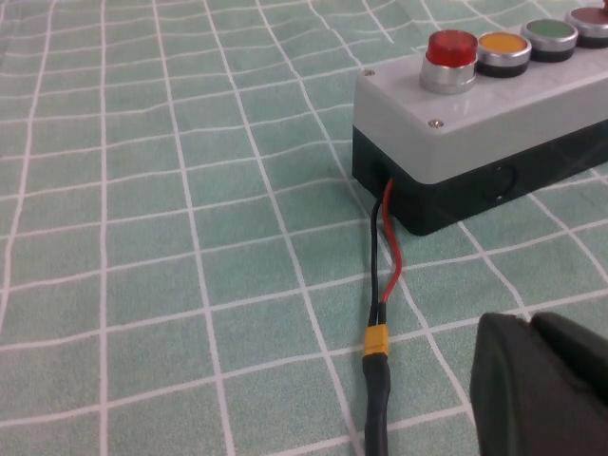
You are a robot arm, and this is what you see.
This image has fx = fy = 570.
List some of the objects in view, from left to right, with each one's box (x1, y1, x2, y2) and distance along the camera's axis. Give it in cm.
1. black cable: [362, 352, 390, 456]; 24.2 cm
2. black cable: [368, 196, 383, 326]; 26.7 cm

